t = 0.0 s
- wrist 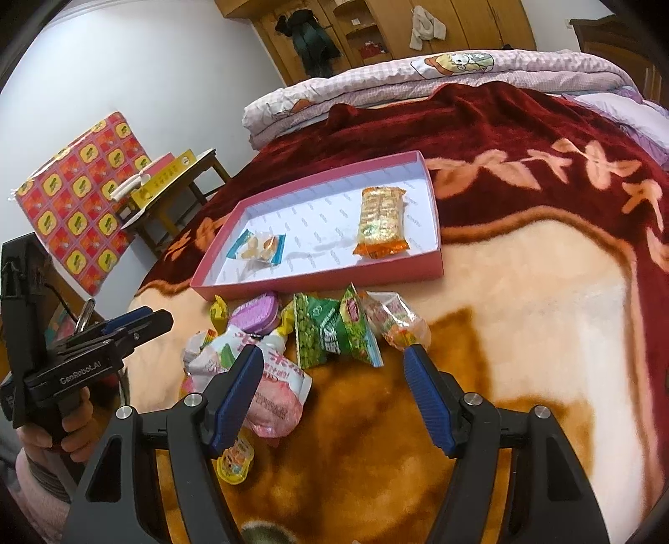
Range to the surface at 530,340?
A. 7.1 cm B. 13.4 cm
B
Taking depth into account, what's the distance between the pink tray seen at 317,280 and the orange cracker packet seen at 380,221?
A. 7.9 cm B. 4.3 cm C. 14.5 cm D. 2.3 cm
A
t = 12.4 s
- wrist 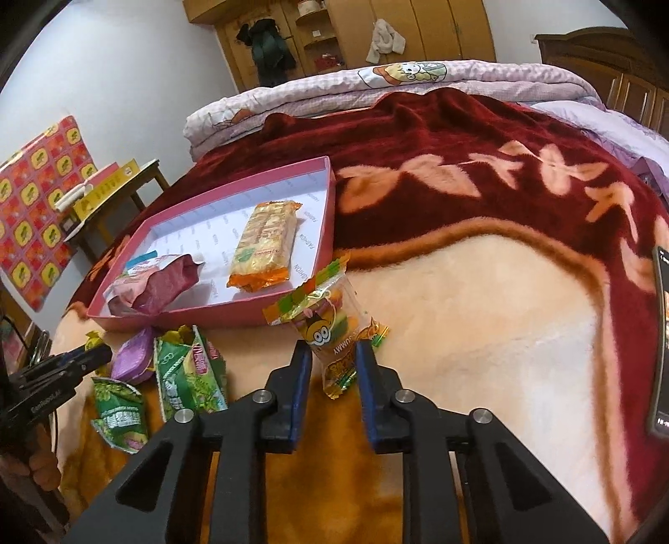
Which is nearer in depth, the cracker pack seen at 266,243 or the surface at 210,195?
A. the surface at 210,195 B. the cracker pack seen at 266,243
B
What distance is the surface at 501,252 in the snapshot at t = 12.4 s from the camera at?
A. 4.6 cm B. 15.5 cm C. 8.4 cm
B
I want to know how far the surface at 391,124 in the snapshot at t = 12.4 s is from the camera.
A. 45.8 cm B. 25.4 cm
A
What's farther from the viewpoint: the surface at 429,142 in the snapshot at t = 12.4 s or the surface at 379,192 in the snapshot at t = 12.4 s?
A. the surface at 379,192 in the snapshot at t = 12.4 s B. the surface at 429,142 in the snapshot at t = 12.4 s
B
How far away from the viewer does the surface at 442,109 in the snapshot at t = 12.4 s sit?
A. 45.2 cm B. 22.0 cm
A
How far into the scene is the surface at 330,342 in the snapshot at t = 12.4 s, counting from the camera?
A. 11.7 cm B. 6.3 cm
A
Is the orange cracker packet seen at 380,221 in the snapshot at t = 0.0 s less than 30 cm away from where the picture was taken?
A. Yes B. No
A
